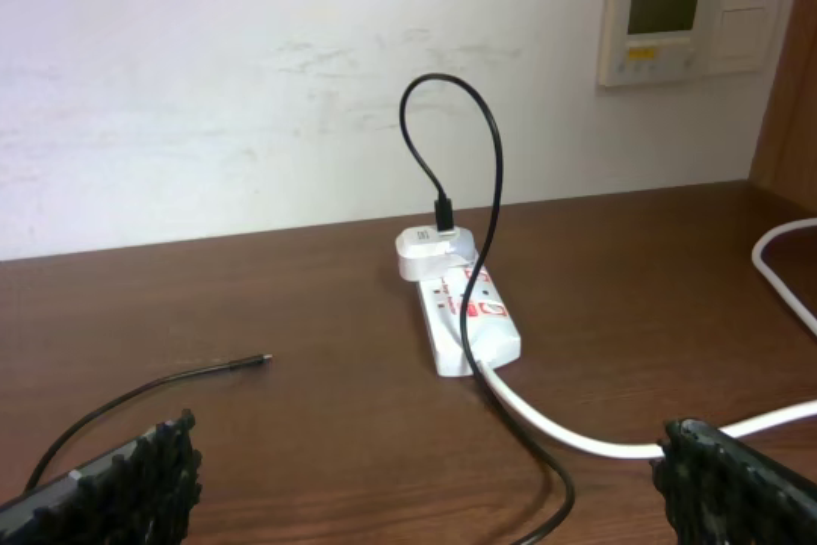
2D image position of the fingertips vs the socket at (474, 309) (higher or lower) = lower
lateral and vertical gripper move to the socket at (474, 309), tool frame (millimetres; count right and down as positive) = (32, 118)
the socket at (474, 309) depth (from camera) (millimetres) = 389
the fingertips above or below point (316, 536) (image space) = above
